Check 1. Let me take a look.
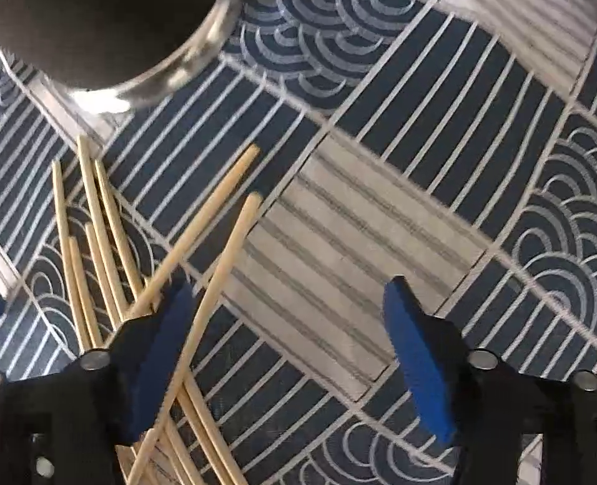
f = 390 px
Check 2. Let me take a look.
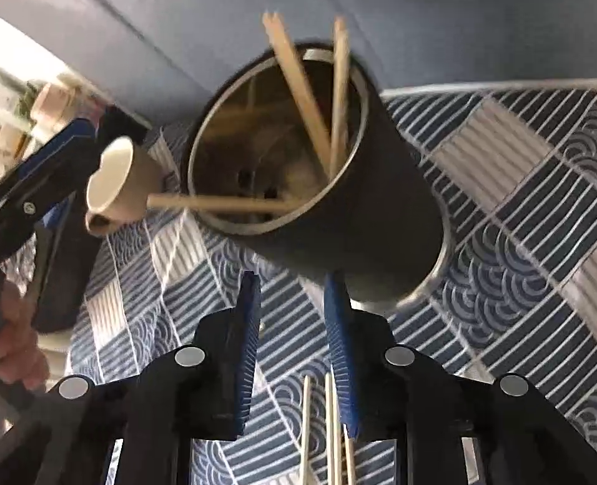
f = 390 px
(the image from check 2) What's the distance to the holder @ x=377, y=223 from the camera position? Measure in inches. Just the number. 6.7
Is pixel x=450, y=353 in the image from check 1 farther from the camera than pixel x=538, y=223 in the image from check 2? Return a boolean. False
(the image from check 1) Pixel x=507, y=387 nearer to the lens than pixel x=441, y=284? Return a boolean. True
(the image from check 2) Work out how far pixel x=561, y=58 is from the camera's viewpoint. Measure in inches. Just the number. 8.4
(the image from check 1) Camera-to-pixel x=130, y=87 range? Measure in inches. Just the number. 5.6
